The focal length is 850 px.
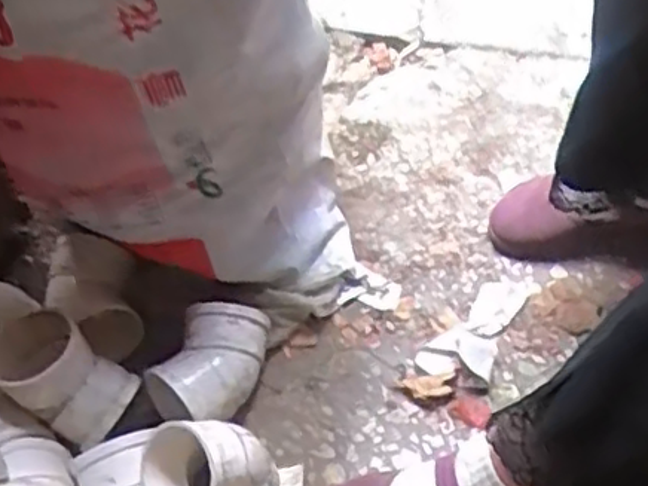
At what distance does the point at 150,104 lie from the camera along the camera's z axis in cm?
64.2

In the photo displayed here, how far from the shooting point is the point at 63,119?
2.101ft

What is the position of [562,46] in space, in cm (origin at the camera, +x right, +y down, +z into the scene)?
(31.7, -26.0, 113.8)

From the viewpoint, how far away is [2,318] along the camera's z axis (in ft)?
2.49

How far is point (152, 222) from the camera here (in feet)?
2.46

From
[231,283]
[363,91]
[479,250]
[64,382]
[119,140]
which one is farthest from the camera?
[363,91]

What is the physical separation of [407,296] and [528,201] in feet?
0.54

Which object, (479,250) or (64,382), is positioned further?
(479,250)

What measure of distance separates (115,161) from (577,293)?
0.48 m

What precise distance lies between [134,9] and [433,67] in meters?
0.59

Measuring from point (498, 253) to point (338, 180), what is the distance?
0.20 metres

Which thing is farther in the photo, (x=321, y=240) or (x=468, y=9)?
(x=468, y=9)

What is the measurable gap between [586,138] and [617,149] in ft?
0.11

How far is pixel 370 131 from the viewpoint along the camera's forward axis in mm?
1044

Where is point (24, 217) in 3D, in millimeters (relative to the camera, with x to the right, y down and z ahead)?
(-319, -26, 923)

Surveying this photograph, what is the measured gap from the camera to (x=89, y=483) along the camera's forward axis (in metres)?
0.70

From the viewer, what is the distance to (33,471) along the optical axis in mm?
700

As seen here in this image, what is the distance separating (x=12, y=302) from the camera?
77.0 centimetres

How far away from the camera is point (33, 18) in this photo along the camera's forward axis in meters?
0.59

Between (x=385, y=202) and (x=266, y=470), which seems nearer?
(x=266, y=470)

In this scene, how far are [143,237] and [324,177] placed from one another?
235 mm

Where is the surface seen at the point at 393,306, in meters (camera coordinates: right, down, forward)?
(0.072, 0.067, 0.884)

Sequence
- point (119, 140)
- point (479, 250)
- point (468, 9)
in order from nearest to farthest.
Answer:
1. point (119, 140)
2. point (479, 250)
3. point (468, 9)
